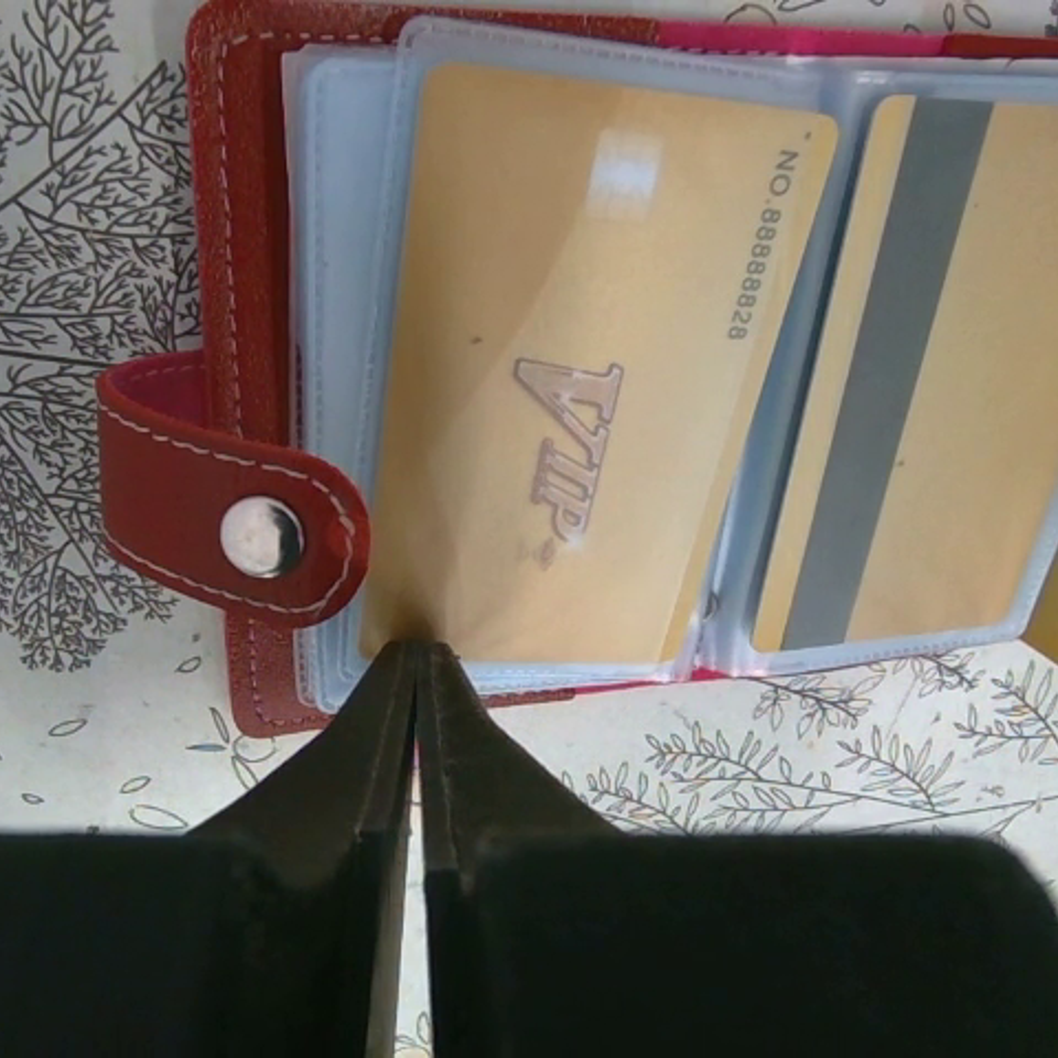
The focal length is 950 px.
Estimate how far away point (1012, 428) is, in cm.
15.1
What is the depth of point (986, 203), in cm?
13.1
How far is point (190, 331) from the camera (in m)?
0.126
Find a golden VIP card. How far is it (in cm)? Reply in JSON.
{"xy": [611, 199], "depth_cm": 11.7}
